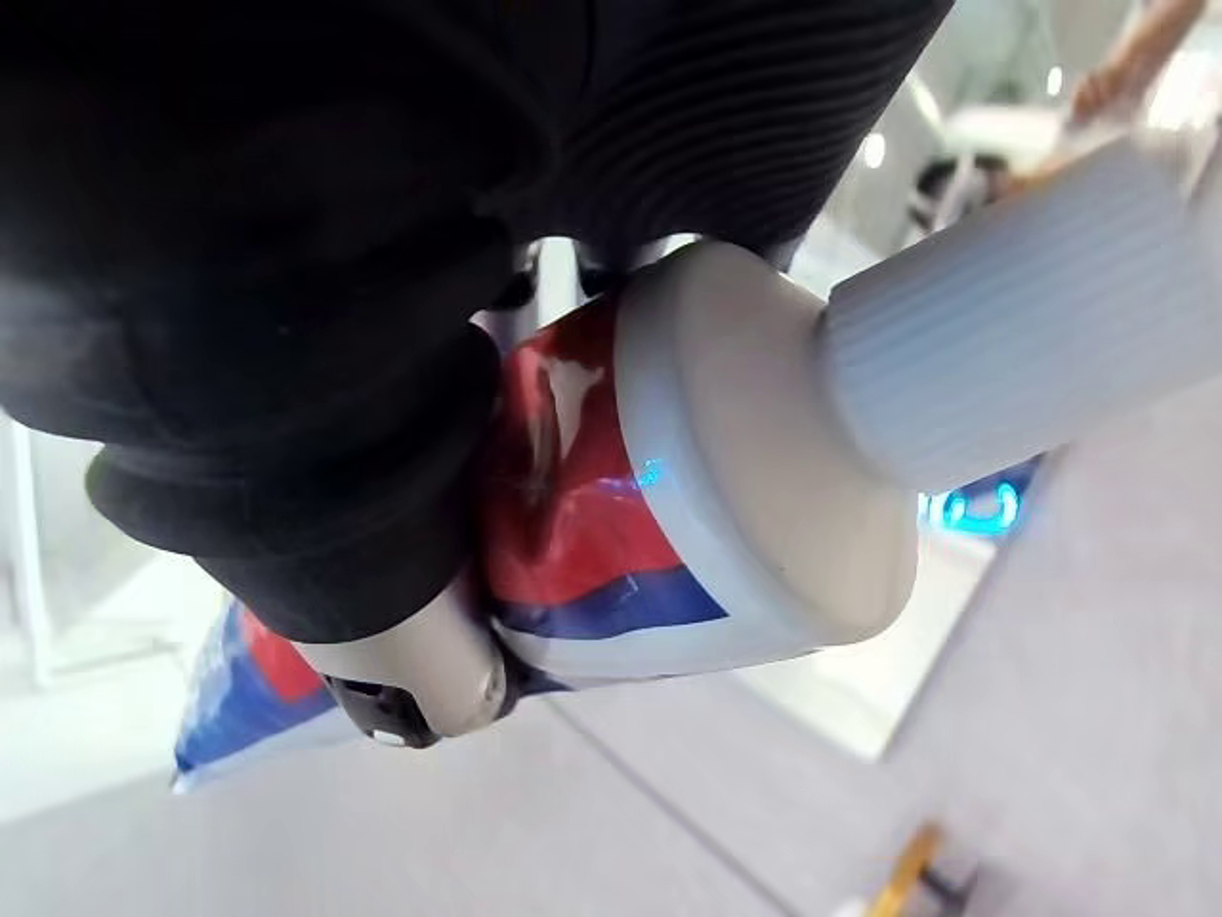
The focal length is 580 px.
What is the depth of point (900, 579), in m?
0.081
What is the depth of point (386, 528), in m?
0.071
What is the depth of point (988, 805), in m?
0.469
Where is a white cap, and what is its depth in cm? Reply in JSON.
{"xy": [1058, 310], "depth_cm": 5.8}
